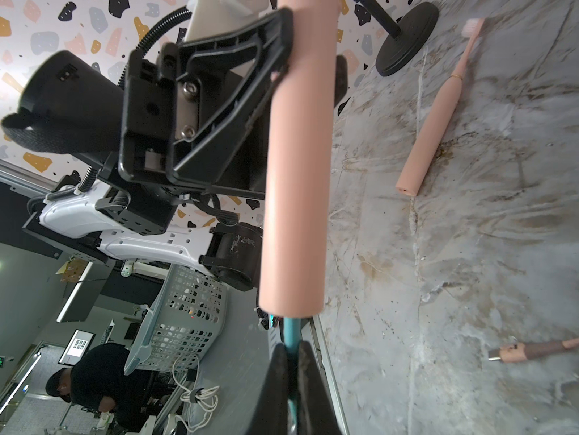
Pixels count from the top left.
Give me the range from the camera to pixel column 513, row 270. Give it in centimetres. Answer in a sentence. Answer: The depth is 17.3cm.
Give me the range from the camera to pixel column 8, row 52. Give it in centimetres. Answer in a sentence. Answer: The depth is 49.7cm.
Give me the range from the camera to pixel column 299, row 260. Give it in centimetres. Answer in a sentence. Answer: The depth is 8.5cm.
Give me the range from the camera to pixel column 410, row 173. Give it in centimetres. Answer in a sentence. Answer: The depth is 26.8cm.
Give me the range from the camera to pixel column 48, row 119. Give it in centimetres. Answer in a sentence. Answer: The depth is 15.9cm.
